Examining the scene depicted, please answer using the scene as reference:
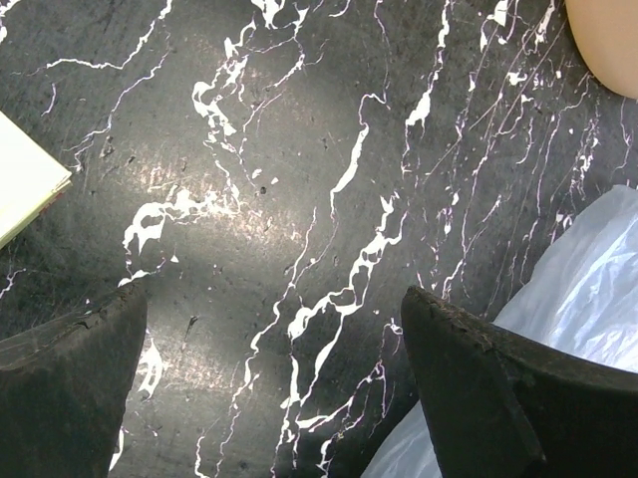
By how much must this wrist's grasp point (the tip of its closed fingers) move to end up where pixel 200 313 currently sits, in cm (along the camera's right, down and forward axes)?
(-4.7, 2.1, 7.9)

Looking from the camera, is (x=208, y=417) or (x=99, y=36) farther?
(x=208, y=417)

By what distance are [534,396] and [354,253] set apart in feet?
0.66

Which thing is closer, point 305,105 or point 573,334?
point 305,105

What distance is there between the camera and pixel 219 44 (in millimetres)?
223

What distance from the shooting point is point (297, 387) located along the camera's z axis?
0.857 ft

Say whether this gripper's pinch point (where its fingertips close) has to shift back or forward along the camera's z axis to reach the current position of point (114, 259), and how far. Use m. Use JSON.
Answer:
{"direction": "forward", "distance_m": 0.054}

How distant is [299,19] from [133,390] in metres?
0.22

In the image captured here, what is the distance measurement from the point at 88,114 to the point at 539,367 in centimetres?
20.3

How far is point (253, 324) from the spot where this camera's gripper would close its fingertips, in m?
0.10

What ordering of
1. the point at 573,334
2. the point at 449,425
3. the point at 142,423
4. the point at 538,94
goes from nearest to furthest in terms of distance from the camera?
the point at 449,425 < the point at 142,423 < the point at 573,334 < the point at 538,94

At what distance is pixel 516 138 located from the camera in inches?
13.75

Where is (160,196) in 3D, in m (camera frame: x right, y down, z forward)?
(-0.080, -0.022, 0.213)

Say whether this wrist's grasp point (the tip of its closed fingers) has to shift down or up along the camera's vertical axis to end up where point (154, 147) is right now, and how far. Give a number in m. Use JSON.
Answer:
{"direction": "up", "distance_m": 0.065}

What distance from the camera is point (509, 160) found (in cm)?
34.6

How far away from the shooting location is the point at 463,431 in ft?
0.34

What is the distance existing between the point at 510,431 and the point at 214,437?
0.20 metres

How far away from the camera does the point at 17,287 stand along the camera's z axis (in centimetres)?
18.2

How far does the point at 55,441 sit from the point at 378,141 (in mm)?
241

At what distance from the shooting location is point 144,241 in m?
0.21

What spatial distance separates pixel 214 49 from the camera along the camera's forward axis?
0.729ft

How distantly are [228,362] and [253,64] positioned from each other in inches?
6.54

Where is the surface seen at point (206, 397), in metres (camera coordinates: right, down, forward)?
(-0.062, 0.088, 0.232)

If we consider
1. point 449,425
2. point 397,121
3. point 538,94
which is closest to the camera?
point 449,425

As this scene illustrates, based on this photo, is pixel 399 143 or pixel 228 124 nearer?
pixel 228 124

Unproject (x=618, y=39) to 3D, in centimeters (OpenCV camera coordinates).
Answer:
(22.7, -15.2, 34.9)

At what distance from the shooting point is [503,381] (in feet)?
0.28
